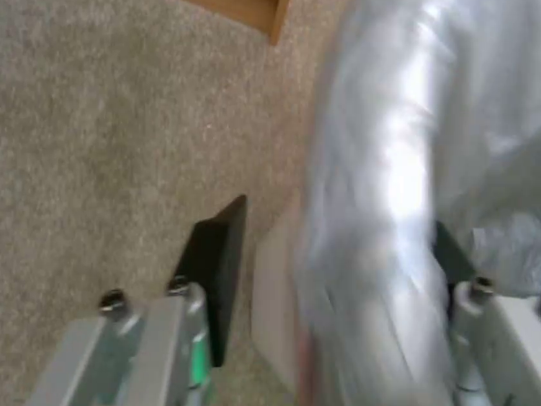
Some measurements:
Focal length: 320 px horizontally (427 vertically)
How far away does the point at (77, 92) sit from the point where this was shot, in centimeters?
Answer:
approximately 35 cm
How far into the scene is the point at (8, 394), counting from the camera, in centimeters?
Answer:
approximately 26 cm
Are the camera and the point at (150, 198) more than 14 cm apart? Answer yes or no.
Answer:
yes
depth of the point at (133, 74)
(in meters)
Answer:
approximately 0.37 m
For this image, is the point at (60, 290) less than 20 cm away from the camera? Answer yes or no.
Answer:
no
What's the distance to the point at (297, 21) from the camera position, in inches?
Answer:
approximately 18 in
